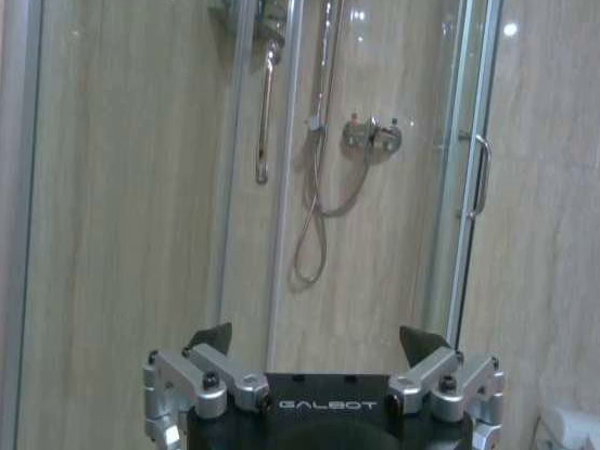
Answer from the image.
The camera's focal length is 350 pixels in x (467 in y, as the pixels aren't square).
**What's the camera's distance to the point at (x=233, y=156)?
a. 1.210 m b. 0.126 m c. 0.569 m d. 0.267 m**
c

**what is distance of the point at (x=280, y=139) to the camera
a. 1.202 m b. 0.576 m c. 2.510 m**
b

**Need depth of the point at (x=322, y=209) from the camera.
a. 1.299 m b. 1.897 m**
a

**How much farther from the camera is the point at (x=189, y=192) than the point at (x=495, y=9)?
a. 0.106 m b. 0.179 m c. 0.304 m d. 0.063 m**
c

**depth check: the point at (x=430, y=103) beyond the point at (x=74, y=320)?
a. No b. Yes**
b

**Estimate the real-world distance between the point at (x=322, y=209) and the point at (x=495, y=9).
a. 0.694 m b. 0.292 m c. 1.071 m d. 0.450 m**
a

